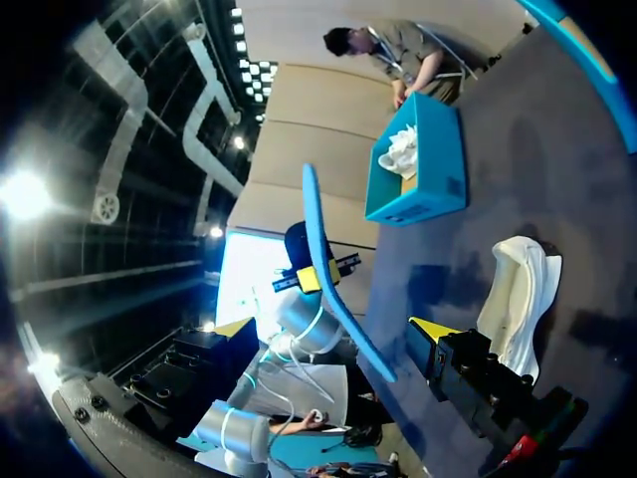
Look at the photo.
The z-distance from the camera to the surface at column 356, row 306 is 2.3 meters.
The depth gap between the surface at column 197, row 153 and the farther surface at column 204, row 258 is 1.3 meters.
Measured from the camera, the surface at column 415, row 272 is 0.6 meters away.
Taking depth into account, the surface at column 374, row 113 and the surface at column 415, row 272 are 2.3 meters apart.
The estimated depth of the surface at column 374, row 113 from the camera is 2.2 meters.
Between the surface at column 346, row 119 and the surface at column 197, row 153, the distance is 4.1 meters.
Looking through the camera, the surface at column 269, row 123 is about 2.2 meters away.
